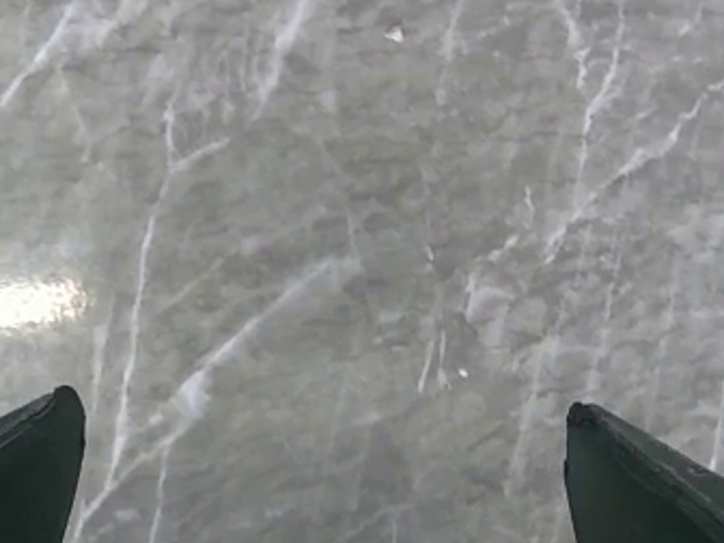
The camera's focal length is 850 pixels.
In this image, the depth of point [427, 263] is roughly 15.1 inches.
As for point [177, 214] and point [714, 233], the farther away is point [714, 233].
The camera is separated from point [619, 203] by 16.4 inches.
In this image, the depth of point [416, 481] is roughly 14.6 inches.
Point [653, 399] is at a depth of 16.1 inches.
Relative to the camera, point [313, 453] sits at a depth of 14.1 inches.
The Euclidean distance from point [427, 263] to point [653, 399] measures 5.2 inches.
